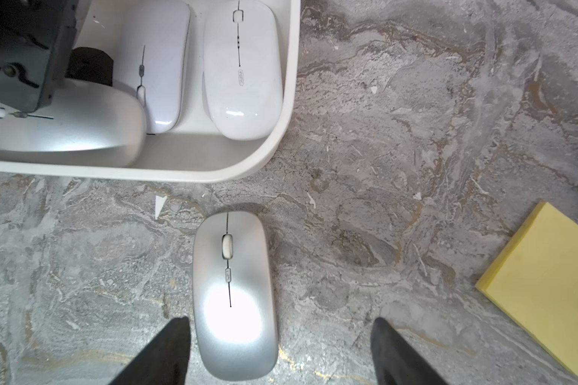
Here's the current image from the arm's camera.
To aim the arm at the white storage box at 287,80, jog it 0.3 cm right and 7.4 cm up.
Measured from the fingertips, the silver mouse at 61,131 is 18.1 cm away.
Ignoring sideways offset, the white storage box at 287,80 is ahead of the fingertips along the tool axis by 9.0 cm.
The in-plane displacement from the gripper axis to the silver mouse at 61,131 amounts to 14.5 cm left and 4.4 cm up.
